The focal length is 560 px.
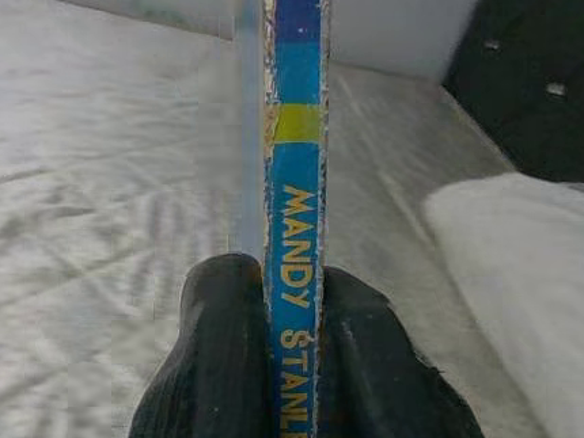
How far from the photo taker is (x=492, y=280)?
0.693 m

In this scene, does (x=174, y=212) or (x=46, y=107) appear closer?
(x=174, y=212)

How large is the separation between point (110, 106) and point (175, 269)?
40.3cm

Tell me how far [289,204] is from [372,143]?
1.029 meters

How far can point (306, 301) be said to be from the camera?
0.075 meters

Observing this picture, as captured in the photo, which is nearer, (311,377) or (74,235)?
(311,377)

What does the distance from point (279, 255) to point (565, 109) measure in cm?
112.2

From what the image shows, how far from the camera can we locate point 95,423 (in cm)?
43.8

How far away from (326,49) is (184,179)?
0.728 m

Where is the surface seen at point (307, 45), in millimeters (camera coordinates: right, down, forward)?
(2, -22, 73)

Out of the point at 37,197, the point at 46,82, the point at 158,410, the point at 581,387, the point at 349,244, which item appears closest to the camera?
the point at 158,410

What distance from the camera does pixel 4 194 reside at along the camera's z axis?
644 mm

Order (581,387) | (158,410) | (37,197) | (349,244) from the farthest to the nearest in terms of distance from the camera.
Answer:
(349,244) → (37,197) → (581,387) → (158,410)

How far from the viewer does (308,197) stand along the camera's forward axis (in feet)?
0.242

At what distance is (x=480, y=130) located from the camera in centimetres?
128.6

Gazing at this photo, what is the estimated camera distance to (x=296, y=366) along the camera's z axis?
0.076m

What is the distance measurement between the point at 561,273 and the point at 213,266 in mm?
627

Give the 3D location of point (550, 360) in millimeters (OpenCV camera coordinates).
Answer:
(263, 145, 580)

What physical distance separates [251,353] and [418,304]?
673 millimetres

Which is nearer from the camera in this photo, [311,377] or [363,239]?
[311,377]

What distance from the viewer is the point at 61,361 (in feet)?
1.562

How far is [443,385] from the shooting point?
0.222 feet

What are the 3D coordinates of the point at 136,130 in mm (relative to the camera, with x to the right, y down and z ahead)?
(-242, -137, 860)
